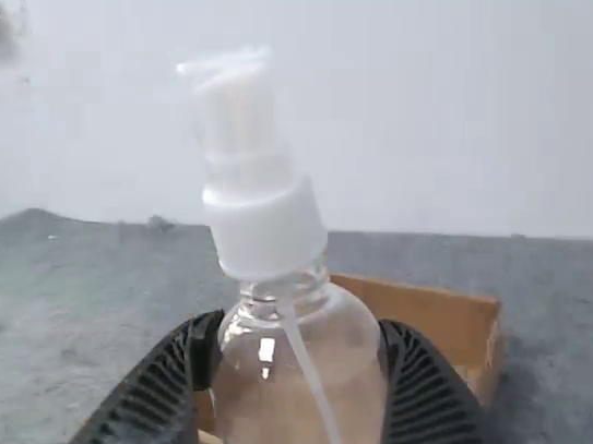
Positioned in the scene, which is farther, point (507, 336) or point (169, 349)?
point (507, 336)

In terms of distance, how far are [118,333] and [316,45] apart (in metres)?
0.307

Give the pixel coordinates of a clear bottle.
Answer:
(279, 402)

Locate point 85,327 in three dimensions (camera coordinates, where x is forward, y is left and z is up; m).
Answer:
(0.440, 0.183, -0.092)

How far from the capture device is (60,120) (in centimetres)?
61.6

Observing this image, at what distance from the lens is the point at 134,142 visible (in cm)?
58.9

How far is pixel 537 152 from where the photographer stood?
41.8 centimetres

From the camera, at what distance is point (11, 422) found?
34.4 cm

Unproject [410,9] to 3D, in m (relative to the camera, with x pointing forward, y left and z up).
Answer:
(0.407, -0.094, 0.177)

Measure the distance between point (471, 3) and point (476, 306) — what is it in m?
0.246

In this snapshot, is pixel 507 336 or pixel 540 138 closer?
pixel 507 336

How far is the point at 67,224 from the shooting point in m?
0.693

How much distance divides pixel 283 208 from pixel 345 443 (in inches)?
1.95

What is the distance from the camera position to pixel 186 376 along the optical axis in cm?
9.7

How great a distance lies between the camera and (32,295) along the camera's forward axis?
20.31 inches

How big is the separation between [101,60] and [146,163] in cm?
12.0

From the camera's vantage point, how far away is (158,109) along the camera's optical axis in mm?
554

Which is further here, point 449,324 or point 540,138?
point 540,138
